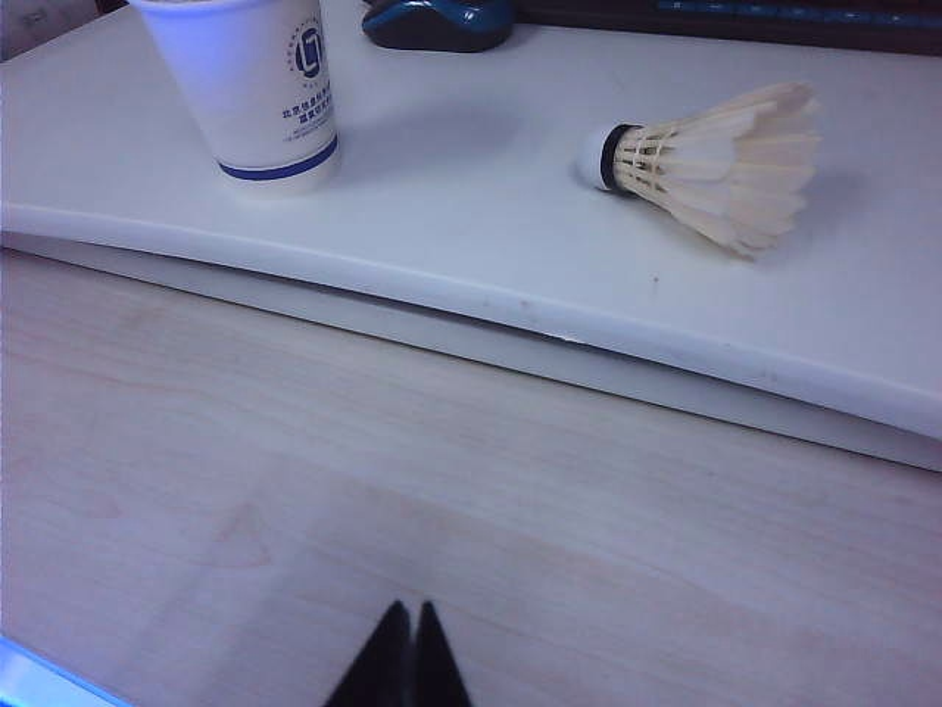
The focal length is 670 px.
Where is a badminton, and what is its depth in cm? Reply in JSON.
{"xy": [714, 162], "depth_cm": 23.1}
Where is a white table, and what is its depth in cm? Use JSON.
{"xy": [487, 223], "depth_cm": 27.9}
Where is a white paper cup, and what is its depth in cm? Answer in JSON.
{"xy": [256, 90], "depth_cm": 26.2}
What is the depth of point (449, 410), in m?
0.289
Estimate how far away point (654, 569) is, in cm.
23.2
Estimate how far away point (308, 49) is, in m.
0.267
